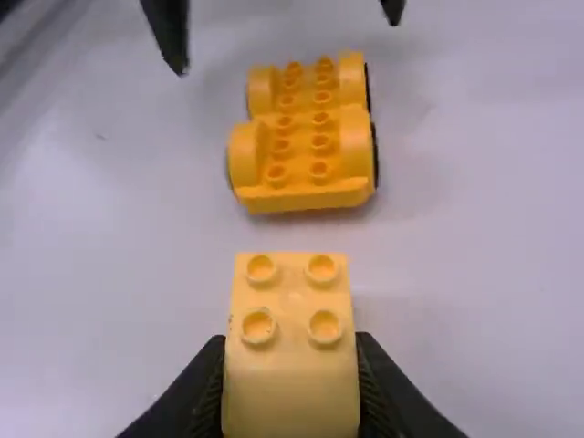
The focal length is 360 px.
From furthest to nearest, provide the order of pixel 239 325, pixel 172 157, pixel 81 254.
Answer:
pixel 172 157 → pixel 81 254 → pixel 239 325

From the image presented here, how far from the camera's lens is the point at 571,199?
0.135 metres

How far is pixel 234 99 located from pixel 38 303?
0.155 metres

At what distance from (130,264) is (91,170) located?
0.086m

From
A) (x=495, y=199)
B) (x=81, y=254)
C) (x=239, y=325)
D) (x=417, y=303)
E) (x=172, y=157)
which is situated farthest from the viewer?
(x=172, y=157)

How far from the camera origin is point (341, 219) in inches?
5.92

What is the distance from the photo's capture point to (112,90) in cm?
27.2

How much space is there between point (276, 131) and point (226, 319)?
0.081 meters

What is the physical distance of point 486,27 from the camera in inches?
8.87

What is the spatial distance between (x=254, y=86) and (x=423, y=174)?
0.291 ft

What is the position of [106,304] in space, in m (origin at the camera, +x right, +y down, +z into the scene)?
(-0.077, 0.033, 0.146)

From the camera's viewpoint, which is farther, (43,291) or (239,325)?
(43,291)

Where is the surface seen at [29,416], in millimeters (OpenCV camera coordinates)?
(-91, 67, 122)

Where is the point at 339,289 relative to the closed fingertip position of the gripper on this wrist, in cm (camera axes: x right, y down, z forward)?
(1.2, -1.7, 0.1)

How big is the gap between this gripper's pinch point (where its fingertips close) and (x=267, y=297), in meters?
0.017

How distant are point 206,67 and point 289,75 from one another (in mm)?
115

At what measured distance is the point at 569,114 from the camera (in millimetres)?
163

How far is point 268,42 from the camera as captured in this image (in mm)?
273

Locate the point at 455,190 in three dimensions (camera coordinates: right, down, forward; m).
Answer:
(0.068, -0.014, 0.148)

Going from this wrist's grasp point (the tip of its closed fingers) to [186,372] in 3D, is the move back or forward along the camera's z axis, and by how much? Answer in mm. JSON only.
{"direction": "back", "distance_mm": 24}

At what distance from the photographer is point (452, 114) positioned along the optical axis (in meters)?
0.179

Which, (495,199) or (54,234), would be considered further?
(54,234)

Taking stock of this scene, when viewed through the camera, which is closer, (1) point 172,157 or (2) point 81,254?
(2) point 81,254

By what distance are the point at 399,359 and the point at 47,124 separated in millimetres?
281

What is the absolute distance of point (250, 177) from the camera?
0.140 metres

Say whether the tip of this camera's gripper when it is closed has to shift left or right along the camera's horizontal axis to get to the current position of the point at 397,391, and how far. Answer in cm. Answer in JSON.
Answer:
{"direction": "right", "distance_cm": 1.8}

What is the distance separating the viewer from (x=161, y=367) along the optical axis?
0.408 ft
